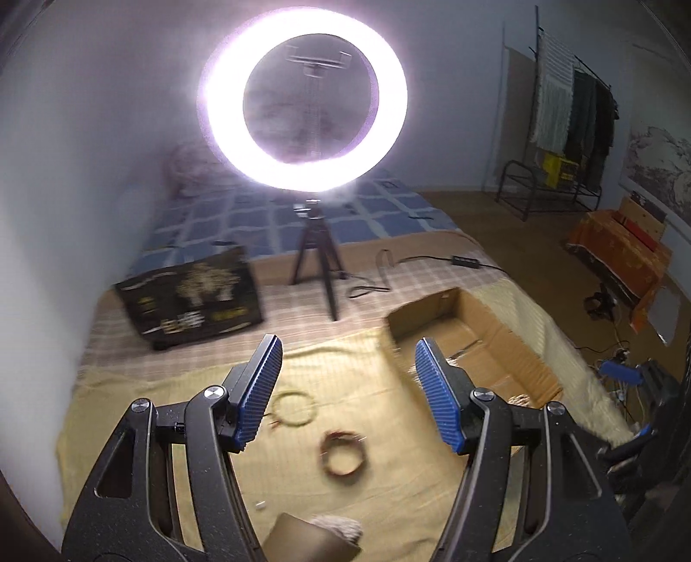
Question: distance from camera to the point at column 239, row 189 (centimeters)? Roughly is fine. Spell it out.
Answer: one hundred one centimetres

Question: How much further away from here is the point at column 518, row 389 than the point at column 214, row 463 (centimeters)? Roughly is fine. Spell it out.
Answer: twenty-seven centimetres

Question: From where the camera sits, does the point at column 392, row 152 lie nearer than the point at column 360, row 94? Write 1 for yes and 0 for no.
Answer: 0

